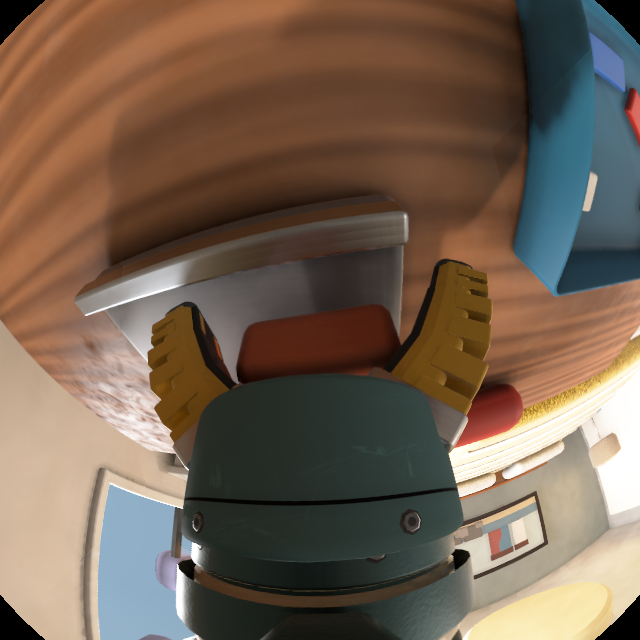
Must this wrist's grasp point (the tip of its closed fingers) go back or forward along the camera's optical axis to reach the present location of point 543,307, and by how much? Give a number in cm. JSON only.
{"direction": "forward", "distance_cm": 6.4}

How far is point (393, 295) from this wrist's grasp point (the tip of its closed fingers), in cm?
4.7

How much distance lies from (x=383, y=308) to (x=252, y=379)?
0.062 meters

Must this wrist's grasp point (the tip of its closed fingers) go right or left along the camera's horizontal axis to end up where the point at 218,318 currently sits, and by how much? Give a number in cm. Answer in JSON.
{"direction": "left", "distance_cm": 5.7}

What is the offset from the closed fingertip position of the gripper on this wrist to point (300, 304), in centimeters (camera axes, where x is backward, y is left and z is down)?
(-2.0, 0.8, -0.1)

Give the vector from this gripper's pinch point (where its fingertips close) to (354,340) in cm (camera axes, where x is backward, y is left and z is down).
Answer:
(2.2, -1.6, 1.5)

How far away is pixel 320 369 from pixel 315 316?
0.026 m

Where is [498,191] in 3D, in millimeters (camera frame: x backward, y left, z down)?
(-113, -108, -78)

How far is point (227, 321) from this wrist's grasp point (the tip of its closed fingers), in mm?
59

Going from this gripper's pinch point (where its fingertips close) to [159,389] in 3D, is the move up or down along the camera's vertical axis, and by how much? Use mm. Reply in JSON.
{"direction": "down", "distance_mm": 32}

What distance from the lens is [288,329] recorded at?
106 millimetres

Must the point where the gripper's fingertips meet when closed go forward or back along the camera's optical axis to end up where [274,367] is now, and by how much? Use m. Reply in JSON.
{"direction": "back", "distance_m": 0.023}

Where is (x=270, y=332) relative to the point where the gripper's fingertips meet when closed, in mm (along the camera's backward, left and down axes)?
(11, 18, 13)

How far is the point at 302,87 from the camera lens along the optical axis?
0.081m

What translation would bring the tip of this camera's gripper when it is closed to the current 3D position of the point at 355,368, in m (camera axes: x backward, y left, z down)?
(0.026, -0.016, 0.025)

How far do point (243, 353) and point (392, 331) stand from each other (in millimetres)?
61

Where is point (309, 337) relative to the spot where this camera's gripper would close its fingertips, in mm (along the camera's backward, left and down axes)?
(17, 1, 14)

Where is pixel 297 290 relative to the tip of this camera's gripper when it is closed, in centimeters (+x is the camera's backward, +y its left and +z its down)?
(-1.3, 0.9, -0.8)

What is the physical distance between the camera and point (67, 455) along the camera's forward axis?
481 millimetres

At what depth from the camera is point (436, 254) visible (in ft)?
0.478
